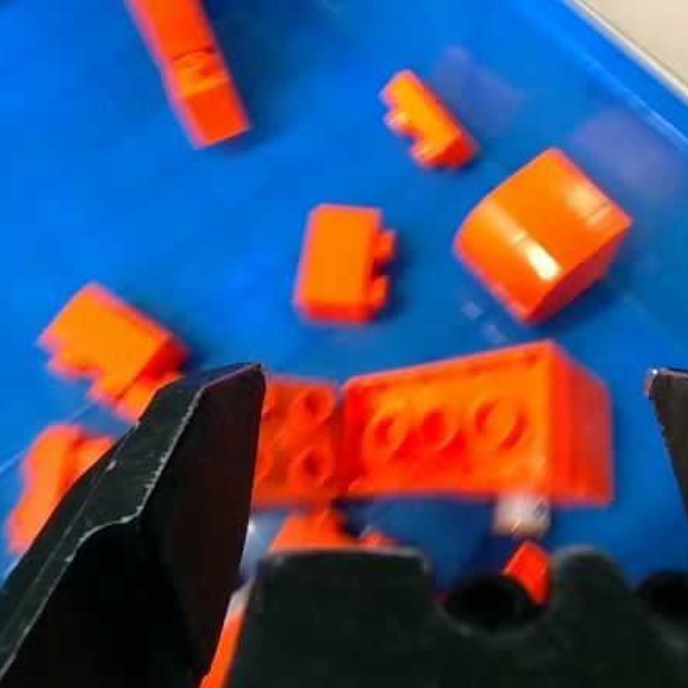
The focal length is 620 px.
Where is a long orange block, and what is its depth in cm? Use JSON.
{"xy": [505, 421], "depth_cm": 13.4}
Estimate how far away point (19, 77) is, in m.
0.219
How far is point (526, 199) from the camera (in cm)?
15.7
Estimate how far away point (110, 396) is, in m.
0.165
